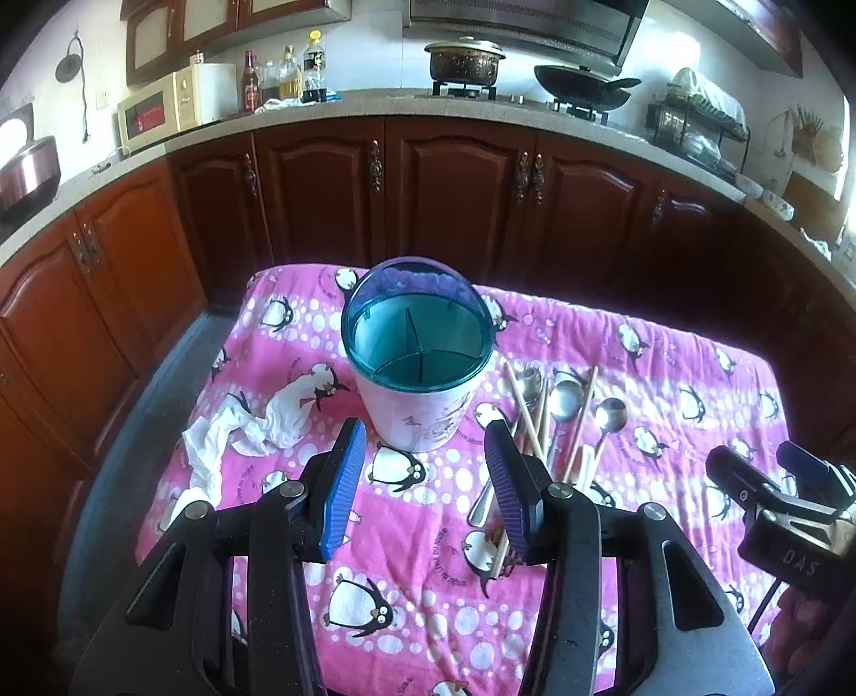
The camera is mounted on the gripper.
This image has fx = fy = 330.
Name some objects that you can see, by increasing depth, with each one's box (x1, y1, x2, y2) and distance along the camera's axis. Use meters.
crumpled white tissue: [160, 364, 338, 529]; 0.292 m
teal and white container: [342, 257, 494, 452]; 0.310 m
metal spoon: [577, 397, 628, 491]; 0.336 m
metal spoon: [544, 379, 584, 471]; 0.350 m
metal spoon: [467, 367, 543, 527]; 0.366 m

